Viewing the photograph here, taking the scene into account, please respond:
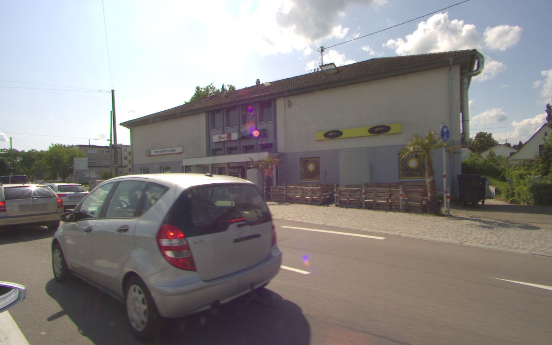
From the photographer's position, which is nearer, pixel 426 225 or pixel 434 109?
pixel 426 225

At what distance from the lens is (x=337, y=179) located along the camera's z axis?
56.5ft

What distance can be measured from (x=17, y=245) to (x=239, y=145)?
49.9 feet

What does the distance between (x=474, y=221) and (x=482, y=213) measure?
202 cm

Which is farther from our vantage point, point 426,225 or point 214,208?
point 426,225

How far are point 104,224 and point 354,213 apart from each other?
30.3 feet

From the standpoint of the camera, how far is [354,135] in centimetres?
1651

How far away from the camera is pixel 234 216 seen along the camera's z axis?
4.16 m

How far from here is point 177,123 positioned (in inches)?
971

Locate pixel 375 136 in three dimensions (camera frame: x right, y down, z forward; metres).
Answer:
(5.63, -2.27, 16.00)

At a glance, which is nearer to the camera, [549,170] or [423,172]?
[423,172]

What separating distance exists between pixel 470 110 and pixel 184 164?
59.8ft

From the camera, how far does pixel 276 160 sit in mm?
16062

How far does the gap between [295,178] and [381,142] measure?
5785 mm

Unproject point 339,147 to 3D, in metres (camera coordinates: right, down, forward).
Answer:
(3.85, -1.75, 17.12)

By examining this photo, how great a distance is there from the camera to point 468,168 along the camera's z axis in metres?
36.2

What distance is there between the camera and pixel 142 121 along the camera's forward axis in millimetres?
26558

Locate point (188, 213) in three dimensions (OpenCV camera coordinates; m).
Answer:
(-0.79, 0.31, 2.54)

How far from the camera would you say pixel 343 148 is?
17002 mm

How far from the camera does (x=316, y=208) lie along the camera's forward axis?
12917 mm

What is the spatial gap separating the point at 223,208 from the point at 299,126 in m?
15.0

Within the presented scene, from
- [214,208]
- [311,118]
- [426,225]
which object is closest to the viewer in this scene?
[214,208]

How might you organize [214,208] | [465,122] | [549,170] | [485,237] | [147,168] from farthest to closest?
[147,168] → [549,170] → [465,122] → [485,237] → [214,208]
